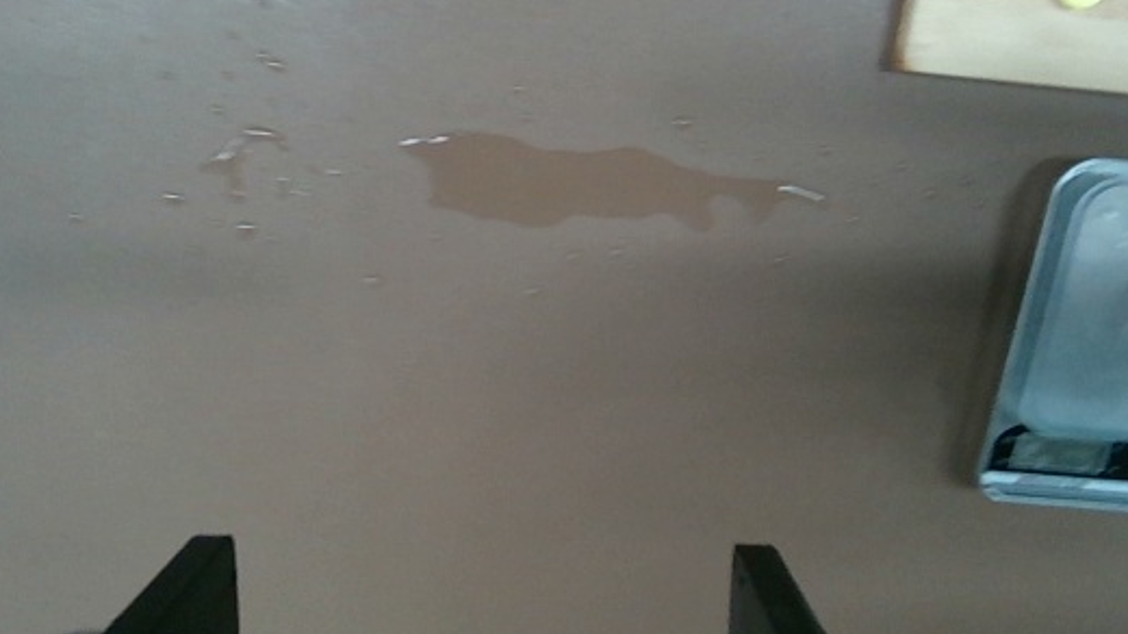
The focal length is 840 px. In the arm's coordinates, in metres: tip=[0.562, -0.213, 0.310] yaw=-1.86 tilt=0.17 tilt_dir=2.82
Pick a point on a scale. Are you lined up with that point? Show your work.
Scale: at (1107, 396)
Going straight down, the gripper lands at: (521, 240)
Offset right in the picture ≈ 0.320 m
Offset up in the picture ≈ -0.086 m
Picture right, in the arm's axes = (cos(yaw), sin(yaw)) = (cos(-1.86), sin(-1.86)) = (-0.285, -0.958)
Picture up, in the arm's axes = (-sin(yaw), cos(yaw)) = (0.958, -0.285)
Move = offset right × picture right + offset up × picture up = 0.320 × (-0.285, -0.958) + (-0.086) × (0.958, -0.285) = (-0.174, -0.282) m
Goal = tip + move = (0.562, -0.213) + (-0.174, -0.282) = (0.388, -0.495) m
Length of the move = √((-0.174)² + (-0.282)²) = 0.331 m
Lined up (within 0.02 m)? 0.331 ≥ 0.02, so no
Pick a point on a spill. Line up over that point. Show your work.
Spill: at (575, 183)
Going straight down, the gripper lands at: (521, 240)
Offset right in the picture ≈ 0.030 m
Offset up in the picture ≈ 0.032 m
Picture right, in the arm's axes = (cos(yaw), sin(yaw)) = (cos(-1.86), sin(-1.86)) = (-0.285, -0.958)
Picture up, in the arm's axes = (-sin(yaw), cos(yaw)) = (0.958, -0.285)
Move = offset right × picture right + offset up × picture up = 0.030 × (-0.285, -0.958) + 0.032 × (0.958, -0.285) = (0.022, -0.038) m
Goal = tip + move = (0.562, -0.213) + (0.022, -0.038) = (0.584, -0.251) m
Length of the move = √(0.022² + (-0.038)²) = 0.044 m
Lined up already (within 0.02 m)? 0.044 ≥ 0.02, so no
